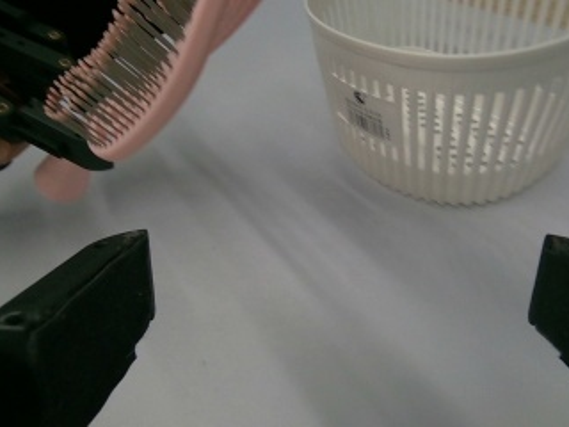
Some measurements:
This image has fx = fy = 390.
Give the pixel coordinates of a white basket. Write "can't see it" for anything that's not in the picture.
<468, 98>

